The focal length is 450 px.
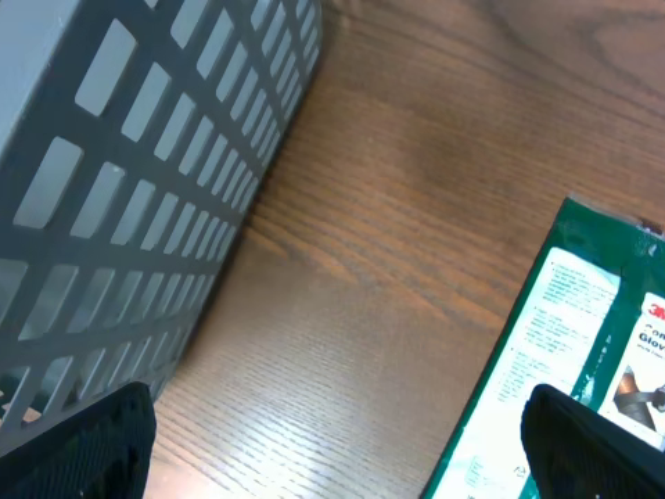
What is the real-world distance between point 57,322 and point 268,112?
163 millimetres

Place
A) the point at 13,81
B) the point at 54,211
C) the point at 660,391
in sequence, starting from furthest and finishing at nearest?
the point at 660,391
the point at 54,211
the point at 13,81

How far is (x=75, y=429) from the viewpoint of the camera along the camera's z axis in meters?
0.07

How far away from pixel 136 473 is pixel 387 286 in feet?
0.86

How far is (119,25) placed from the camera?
0.12 meters

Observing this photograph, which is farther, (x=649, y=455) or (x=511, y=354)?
(x=511, y=354)

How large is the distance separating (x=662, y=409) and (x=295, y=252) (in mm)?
277

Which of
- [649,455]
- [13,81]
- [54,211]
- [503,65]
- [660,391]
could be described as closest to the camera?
[649,455]

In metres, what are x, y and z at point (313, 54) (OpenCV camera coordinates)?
(-0.013, -0.136, 0.314)

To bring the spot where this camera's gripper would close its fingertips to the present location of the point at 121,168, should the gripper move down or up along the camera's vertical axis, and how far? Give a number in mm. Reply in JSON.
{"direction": "up", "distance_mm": 61}

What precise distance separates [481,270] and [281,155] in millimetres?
179

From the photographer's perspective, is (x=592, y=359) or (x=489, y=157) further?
(x=489, y=157)

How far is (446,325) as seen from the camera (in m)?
0.33

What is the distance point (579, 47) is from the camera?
34.8cm

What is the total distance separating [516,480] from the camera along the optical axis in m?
0.30

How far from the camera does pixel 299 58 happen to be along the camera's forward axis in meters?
0.28

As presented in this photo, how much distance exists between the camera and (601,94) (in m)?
0.34

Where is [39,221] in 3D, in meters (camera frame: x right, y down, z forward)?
(-0.081, -0.008, 0.123)

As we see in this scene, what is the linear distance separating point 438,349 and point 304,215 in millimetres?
144

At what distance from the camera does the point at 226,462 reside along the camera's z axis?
1.112 ft

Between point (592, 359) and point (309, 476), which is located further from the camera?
point (309, 476)

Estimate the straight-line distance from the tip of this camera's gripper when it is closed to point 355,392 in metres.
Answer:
0.25

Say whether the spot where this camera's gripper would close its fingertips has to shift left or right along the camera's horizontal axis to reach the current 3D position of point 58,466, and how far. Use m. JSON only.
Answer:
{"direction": "left", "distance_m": 0.041}

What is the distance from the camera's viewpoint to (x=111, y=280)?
0.568ft

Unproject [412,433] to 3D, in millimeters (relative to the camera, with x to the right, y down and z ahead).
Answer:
(58, 134, 326)

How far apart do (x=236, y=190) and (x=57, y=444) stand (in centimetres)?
21.3

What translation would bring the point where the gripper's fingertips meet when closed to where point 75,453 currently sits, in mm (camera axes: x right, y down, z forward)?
(-40, -1, -24)
